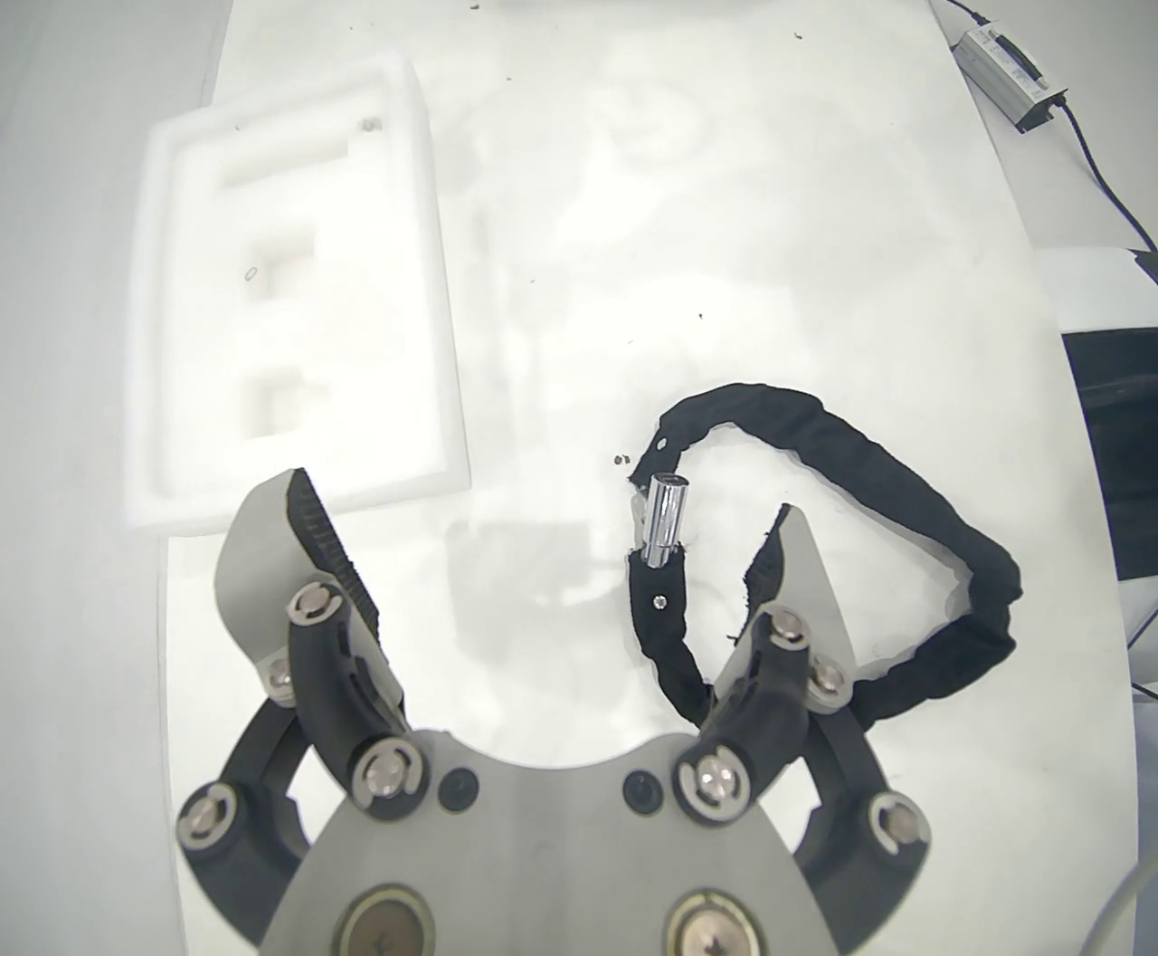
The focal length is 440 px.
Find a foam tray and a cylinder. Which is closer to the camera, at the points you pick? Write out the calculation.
Foam tray: at (290, 299), depth ≈ 26.4 cm
Cylinder: at (665, 521), depth ≈ 21.7 cm
Comparison: 21.7 < 26.4
Closer to the camera: cylinder
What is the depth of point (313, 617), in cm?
7.7
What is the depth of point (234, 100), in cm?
28.5
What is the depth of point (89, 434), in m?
0.286
